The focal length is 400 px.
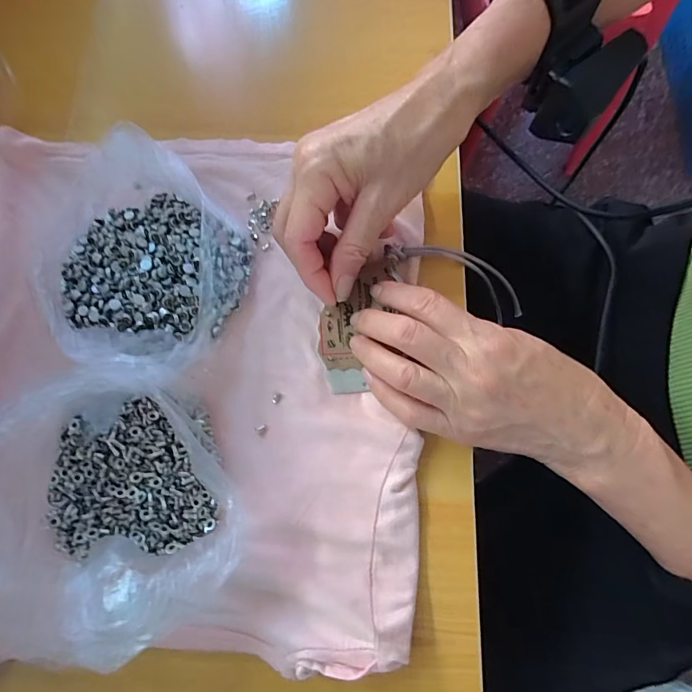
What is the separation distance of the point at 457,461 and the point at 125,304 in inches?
8.80

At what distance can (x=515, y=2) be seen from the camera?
0.21m

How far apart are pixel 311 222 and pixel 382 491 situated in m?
0.16

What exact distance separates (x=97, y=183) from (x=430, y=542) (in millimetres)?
298

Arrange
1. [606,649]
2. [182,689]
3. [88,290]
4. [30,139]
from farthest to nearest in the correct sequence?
[606,649] → [30,139] → [88,290] → [182,689]

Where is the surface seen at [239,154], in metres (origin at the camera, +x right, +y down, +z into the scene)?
(-0.080, -0.140, 0.295)

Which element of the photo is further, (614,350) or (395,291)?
(614,350)

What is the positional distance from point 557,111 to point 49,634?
0.36 metres

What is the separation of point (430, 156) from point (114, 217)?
0.691 feet

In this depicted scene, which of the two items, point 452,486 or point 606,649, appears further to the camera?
point 606,649

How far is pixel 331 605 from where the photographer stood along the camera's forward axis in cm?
20.4

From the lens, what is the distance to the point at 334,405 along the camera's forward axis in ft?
0.80

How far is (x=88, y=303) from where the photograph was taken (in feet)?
0.80

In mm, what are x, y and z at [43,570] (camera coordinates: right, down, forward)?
(-146, 108, 178)

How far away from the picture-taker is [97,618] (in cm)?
15.6

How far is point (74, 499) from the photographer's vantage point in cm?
21.1

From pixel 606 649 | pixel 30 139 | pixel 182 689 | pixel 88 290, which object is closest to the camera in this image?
pixel 182 689

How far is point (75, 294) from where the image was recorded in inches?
9.66

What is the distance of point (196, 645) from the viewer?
0.20 metres

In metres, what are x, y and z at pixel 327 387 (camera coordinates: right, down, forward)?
(-0.013, 0.027, 0.249)

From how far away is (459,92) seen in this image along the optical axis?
8.22 inches

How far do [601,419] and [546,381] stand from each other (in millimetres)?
35

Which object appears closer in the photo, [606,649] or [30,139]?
[30,139]
